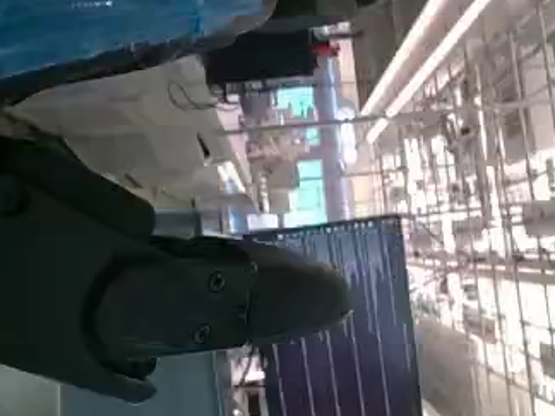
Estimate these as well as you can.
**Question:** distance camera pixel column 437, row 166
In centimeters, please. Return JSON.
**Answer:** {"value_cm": 547.5}

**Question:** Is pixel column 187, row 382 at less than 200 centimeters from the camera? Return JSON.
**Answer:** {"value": true}

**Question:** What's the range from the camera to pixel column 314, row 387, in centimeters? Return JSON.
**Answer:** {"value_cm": 155.9}

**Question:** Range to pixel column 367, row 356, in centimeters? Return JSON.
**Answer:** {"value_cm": 154.9}

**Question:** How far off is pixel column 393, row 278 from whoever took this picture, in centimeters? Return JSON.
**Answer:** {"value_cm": 152.2}

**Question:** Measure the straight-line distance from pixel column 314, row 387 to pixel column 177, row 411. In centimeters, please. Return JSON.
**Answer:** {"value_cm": 46.0}

